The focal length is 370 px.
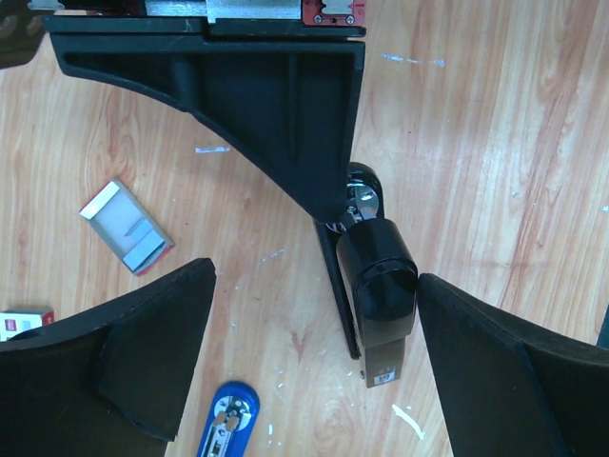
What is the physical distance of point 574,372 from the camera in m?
0.061

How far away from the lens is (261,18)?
0.370 feet

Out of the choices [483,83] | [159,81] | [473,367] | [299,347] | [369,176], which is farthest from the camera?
[299,347]

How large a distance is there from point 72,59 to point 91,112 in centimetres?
19.3

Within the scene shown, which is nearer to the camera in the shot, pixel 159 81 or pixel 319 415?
pixel 159 81

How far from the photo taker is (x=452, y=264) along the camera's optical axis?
0.859 feet

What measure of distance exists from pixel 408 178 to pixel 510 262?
0.300ft

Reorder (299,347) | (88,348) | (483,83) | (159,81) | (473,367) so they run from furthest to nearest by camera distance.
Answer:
1. (299,347)
2. (483,83)
3. (159,81)
4. (473,367)
5. (88,348)

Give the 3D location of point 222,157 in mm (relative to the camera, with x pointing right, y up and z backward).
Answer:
(-65, 55, -275)

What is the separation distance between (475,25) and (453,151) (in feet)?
0.276

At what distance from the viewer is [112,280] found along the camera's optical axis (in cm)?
29.5

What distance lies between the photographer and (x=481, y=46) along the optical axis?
24.6 centimetres

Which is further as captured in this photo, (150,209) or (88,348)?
(150,209)

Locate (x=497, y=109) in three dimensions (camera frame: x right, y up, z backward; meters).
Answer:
(0.126, 0.083, -0.248)

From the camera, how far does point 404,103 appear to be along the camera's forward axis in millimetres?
255

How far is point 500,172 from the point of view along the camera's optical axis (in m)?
0.252

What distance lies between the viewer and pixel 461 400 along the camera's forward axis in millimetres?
108

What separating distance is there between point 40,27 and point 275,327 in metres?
0.221

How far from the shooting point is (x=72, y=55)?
4.64 inches

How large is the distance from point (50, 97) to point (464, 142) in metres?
0.313

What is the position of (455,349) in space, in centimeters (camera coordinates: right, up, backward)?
(4.4, -3.6, -11.3)

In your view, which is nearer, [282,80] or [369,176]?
[282,80]

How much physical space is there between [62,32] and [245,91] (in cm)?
5.8
